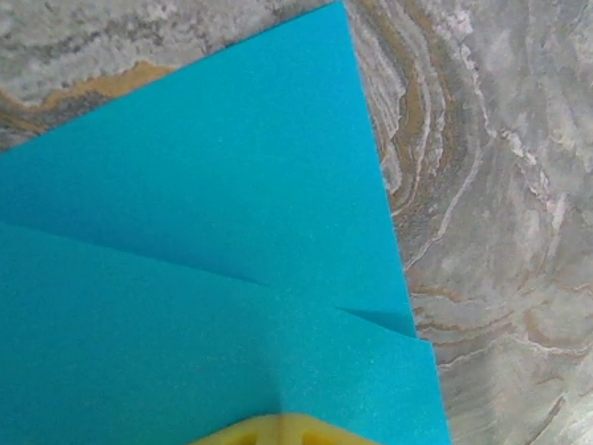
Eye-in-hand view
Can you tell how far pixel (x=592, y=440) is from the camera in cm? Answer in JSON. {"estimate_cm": 19.8}
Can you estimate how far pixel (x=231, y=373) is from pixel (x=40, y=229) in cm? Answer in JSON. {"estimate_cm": 3.6}
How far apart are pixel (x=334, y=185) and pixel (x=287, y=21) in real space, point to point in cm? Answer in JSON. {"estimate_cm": 2.6}
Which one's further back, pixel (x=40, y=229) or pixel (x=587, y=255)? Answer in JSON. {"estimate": "pixel (x=587, y=255)"}
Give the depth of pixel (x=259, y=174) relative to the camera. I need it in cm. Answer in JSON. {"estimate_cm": 7.6}
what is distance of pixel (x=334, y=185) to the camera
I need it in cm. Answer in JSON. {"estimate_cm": 8.5}
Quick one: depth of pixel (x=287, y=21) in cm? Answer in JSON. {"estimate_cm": 7.5}
